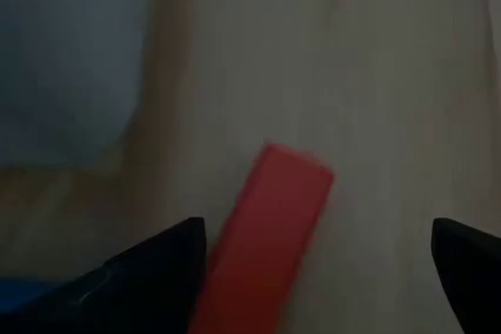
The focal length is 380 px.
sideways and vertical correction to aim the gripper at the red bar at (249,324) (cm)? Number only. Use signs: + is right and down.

(-2.0, +2.1)

